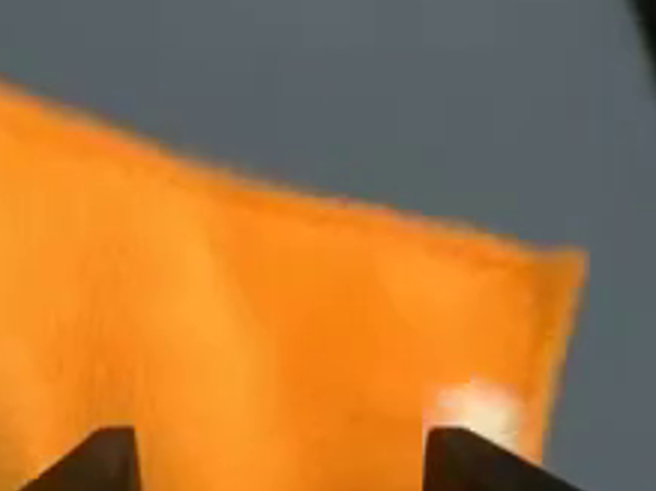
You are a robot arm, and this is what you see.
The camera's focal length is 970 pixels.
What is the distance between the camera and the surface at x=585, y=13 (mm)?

276 mm

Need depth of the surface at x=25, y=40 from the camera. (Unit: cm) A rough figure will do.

15 cm

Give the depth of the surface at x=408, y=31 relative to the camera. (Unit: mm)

221 mm

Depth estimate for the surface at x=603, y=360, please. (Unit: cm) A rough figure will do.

24 cm

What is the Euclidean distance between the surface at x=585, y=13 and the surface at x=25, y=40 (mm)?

174 mm

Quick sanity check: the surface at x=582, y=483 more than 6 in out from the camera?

yes

